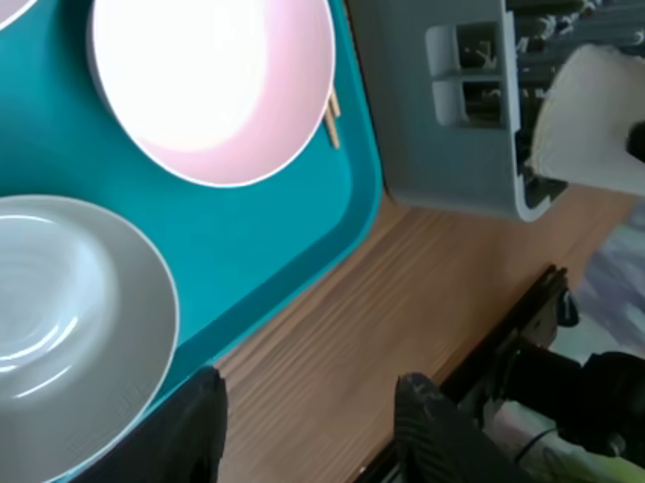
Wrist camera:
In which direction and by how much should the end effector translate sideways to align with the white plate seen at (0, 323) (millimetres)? Maybe 136 millimetres to the left.
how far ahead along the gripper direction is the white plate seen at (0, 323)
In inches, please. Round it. 4 inches forward.
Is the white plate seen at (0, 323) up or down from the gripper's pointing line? You'd move down.
